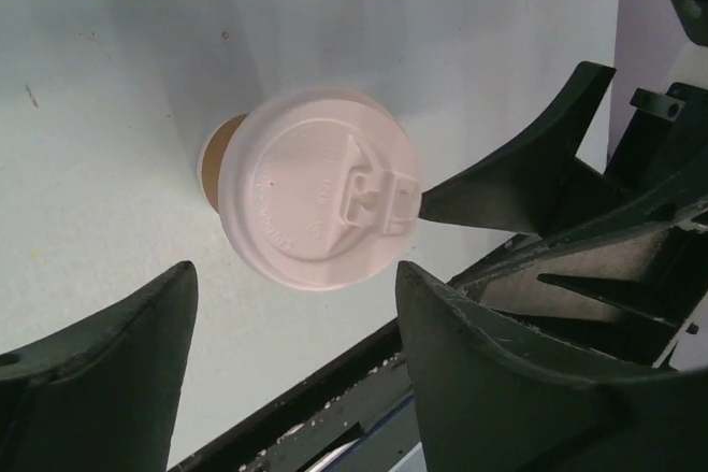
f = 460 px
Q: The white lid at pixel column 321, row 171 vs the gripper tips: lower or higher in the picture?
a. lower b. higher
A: b
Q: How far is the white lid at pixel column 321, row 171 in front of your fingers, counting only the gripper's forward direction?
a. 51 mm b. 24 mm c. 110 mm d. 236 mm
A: a
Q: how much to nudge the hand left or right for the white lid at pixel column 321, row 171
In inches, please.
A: 0.4 in right.
